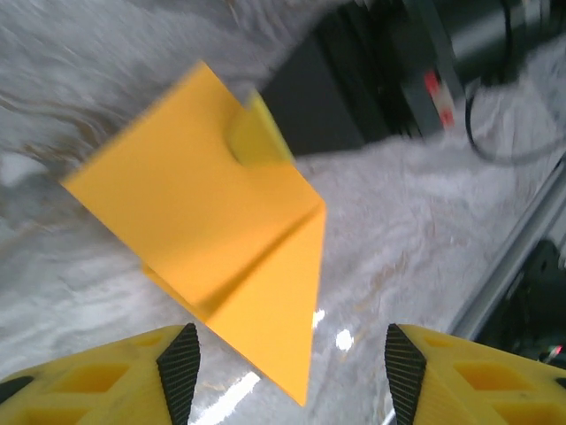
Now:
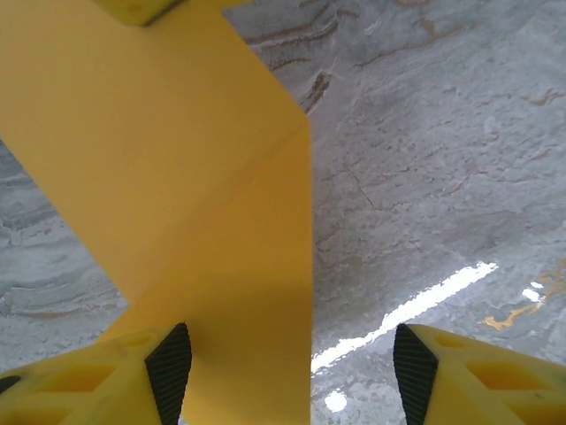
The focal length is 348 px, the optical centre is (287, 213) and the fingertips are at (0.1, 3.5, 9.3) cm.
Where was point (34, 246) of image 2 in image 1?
[95, 301]
